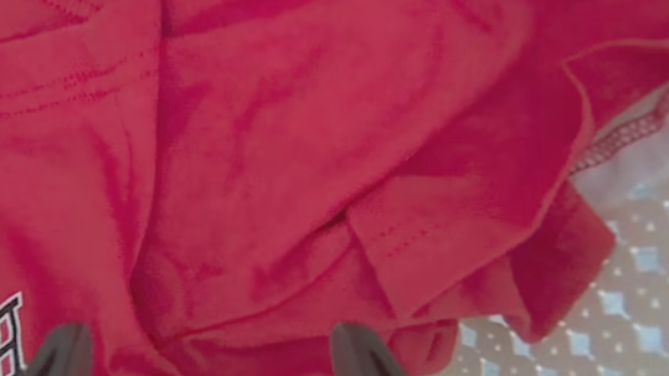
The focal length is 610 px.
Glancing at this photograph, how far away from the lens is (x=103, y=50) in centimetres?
15.7

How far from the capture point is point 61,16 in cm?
15.9

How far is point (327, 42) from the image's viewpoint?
155 mm

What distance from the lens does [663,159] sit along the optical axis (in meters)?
0.15

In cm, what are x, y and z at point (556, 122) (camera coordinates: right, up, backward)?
(5.0, 1.5, -15.4)

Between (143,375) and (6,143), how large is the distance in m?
0.07

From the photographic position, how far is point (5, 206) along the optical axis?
6.25 inches

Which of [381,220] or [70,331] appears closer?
[70,331]

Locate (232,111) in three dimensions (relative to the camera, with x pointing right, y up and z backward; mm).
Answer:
(-26, 20, -157)

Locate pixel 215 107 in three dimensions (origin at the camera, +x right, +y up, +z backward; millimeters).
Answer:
(-30, 21, -157)

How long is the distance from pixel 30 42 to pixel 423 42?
0.10 meters

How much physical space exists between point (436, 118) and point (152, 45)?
0.237 feet

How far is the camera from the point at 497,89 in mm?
159

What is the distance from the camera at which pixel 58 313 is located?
15.1cm

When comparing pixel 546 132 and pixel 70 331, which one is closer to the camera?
pixel 70 331

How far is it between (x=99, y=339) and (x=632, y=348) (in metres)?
0.12

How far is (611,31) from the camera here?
153 millimetres

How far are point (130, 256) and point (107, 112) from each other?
0.127 ft

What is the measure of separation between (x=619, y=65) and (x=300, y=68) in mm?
72

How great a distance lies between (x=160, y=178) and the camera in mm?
159
